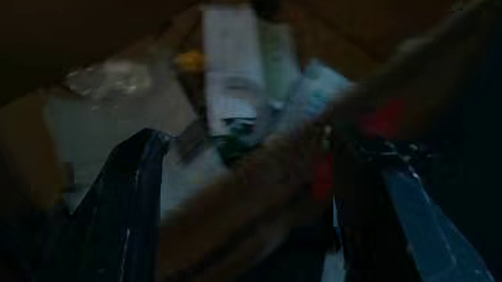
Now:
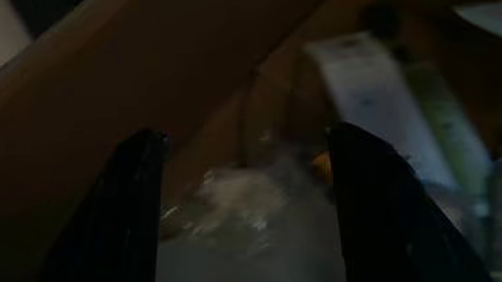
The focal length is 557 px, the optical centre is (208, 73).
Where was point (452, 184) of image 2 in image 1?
[263, 87]
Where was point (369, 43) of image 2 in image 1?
[245, 6]
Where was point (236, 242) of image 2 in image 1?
[116, 103]
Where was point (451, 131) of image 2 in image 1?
[276, 60]
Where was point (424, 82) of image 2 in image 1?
[271, 32]
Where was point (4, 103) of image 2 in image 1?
out of view
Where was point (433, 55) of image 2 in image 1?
[294, 26]
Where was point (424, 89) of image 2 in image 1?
[268, 35]
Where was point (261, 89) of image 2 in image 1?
[169, 30]
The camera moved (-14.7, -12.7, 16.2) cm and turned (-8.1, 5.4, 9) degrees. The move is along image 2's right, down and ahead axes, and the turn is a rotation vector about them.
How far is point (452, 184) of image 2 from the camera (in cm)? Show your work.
In image 1: (263, 87)
Lens distortion: small
Corrected for the turn = (263, 87) rotated by (8.1, -5.4, -9) degrees = (206, 4)
Parallax in x = 206 − 452 = -246 px
Pixels from centre = 206 − 208 = -2 px
Depth = (focal length × move right − pixels from centre × move ahead) / parallax = (557 × (-14.7) − (-2) × 16.2) / (-246) = (-8187.9 − (-32.4)) / (-246) = -8155.5 / (-246) = 33.2 cm
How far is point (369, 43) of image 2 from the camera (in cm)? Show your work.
In image 1: (245, 6)
Lens distortion: small
Corrected for the turn = (245, 6) rotated by (8.1, -5.4, -9) degrees = (175, -76)
Parallax in x = 175 − 369 = -194 px
Pixels from centre = 175 − 208 = -33 px
Depth = (focal length × move right − pixels from centre × move ahead) / parallax = (557 × (-14.7) − (-33) × 16.2) / (-194) = (-8187.9 − (-534.6)) / (-194) = -7653.3 / (-194) = 39.5 cm
